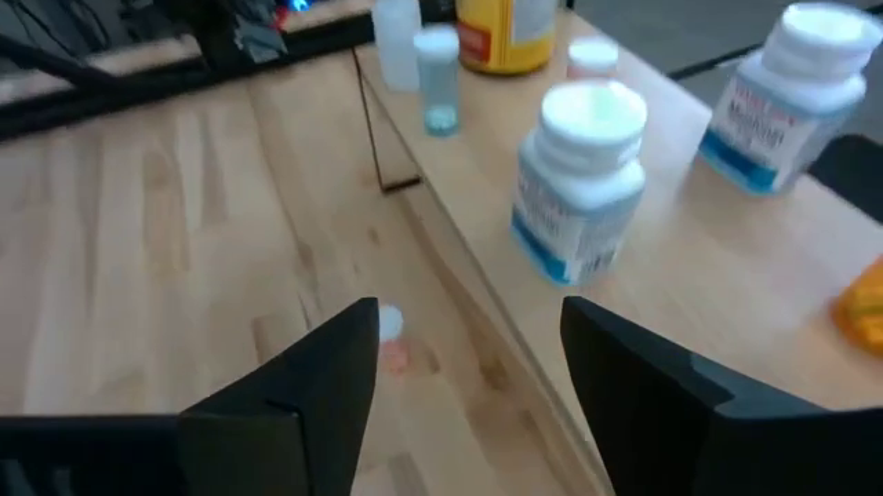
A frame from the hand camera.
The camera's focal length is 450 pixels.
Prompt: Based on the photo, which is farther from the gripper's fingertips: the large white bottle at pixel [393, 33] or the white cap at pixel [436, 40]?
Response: large white bottle

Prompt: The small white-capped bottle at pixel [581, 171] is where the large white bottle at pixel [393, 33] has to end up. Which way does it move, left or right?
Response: right

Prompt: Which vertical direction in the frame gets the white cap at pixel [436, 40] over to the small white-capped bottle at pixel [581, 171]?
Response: down

